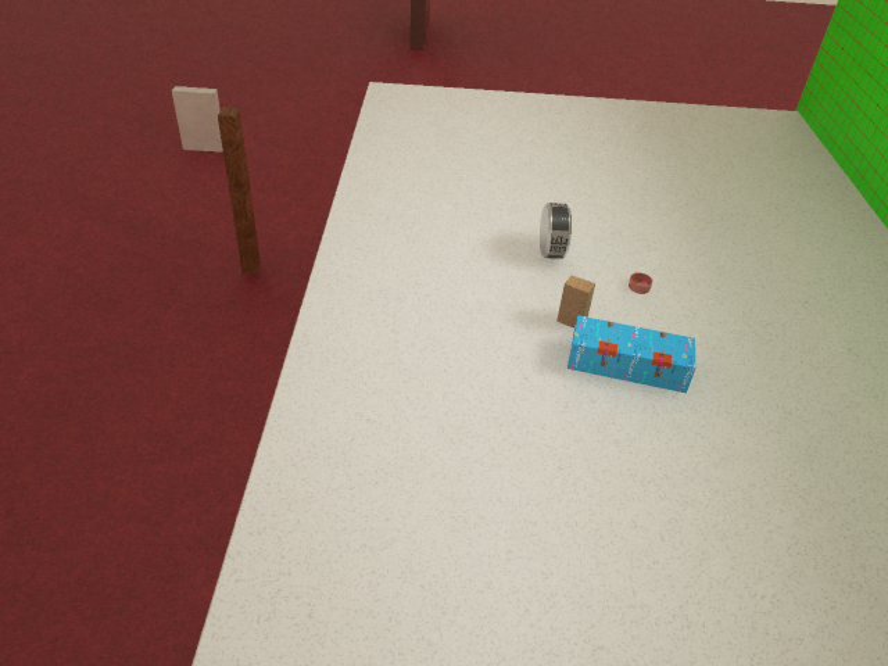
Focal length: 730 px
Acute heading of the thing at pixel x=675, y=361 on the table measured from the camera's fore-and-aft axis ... 79°
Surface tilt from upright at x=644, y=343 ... 90°
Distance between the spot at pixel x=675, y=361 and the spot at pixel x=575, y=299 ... 15.8 centimeters
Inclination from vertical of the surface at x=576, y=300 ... 0°
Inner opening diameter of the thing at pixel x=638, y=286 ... 3.2 centimeters
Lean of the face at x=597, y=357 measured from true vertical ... 0°
